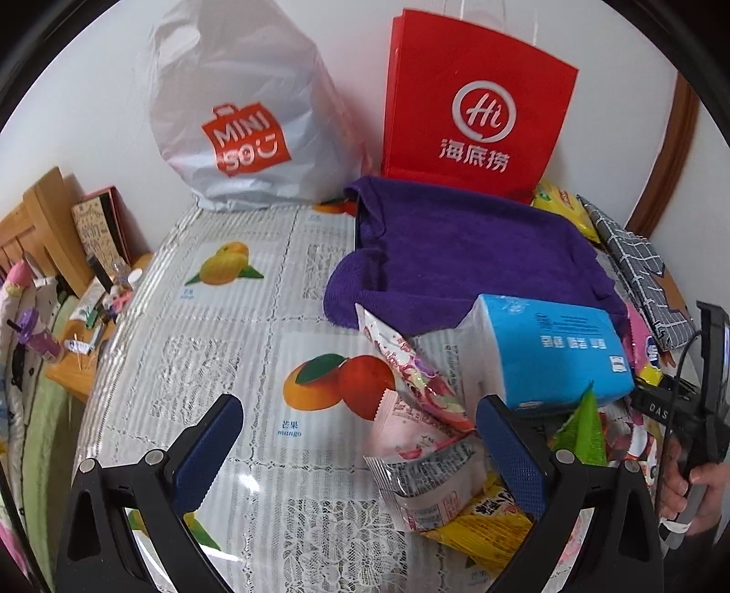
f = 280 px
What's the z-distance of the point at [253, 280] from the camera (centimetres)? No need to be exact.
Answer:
26 centimetres or so.
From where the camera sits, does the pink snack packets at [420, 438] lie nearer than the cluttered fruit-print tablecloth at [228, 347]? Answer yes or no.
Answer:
yes
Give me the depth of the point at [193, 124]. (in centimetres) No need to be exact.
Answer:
Roughly 22 centimetres from the viewpoint.
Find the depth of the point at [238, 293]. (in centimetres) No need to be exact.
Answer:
I'd say 25 centimetres.
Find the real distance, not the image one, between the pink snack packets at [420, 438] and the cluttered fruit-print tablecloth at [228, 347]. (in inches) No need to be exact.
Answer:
Roughly 6 inches.
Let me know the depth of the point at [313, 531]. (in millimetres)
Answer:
It's about 136 millimetres away.
